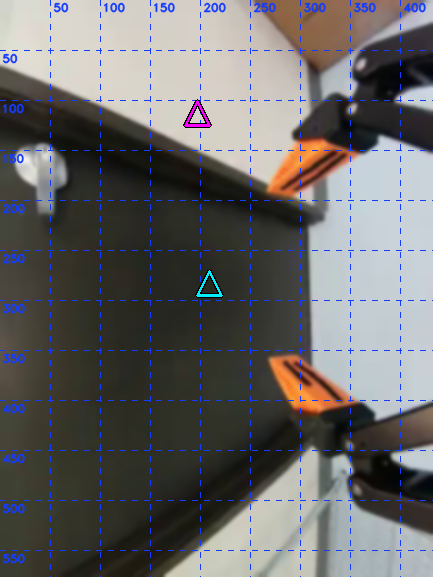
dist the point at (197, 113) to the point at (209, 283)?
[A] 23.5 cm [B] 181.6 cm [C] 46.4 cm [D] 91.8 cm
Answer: [C] 46.4 cm
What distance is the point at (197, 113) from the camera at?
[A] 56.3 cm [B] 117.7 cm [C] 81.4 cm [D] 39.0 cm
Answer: [A] 56.3 cm
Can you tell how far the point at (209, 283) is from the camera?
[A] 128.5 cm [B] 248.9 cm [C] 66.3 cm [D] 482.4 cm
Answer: [C] 66.3 cm
